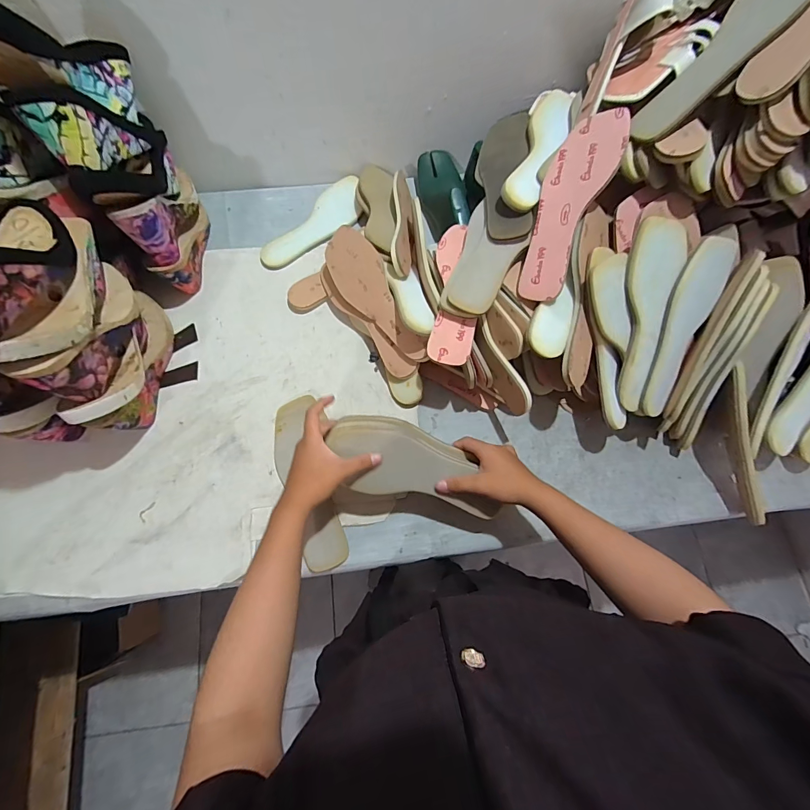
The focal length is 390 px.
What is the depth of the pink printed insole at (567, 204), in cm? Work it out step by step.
Edges: (613, 108), (524, 300)
Real span ≈ 27.3 cm
Apparent span = √((613 - 524)² + (300 - 108)²) = 212 px
Depth = focal length × real span / apparent span = 390 × 27.3 / 212 = 50.2 cm
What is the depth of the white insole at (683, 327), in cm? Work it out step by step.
Edges: (731, 228), (640, 409)
Real span ≈ 27.6 cm
Apparent span = √((731 - 640)² + (409 - 228)²) = 203 px
Depth = focal length × real span / apparent span = 390 × 27.6 / 203 = 53.0 cm
